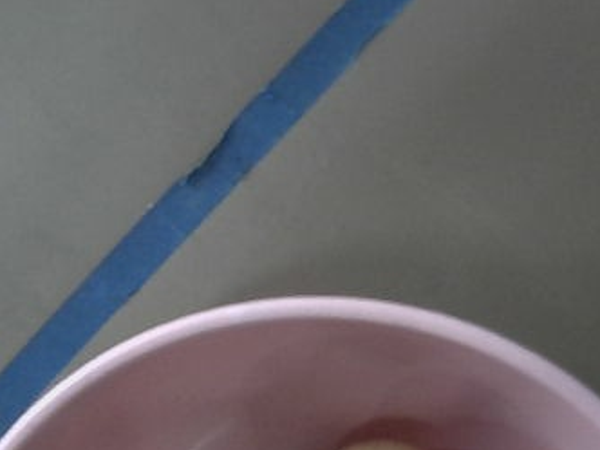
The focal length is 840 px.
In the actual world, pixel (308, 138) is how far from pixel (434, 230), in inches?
1.3
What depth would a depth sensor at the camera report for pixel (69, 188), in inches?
7.3
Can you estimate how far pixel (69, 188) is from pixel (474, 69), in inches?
3.6
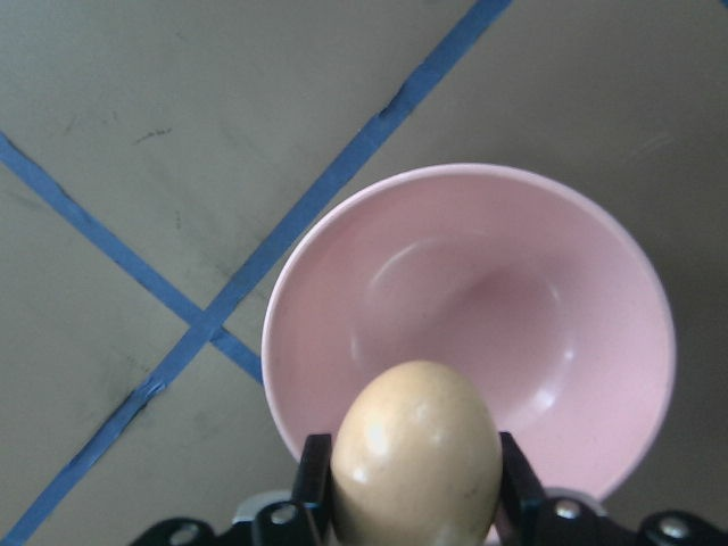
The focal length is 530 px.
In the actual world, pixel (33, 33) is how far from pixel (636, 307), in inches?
10.2
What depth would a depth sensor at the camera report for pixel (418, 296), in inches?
8.6
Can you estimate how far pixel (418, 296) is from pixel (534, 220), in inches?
2.3
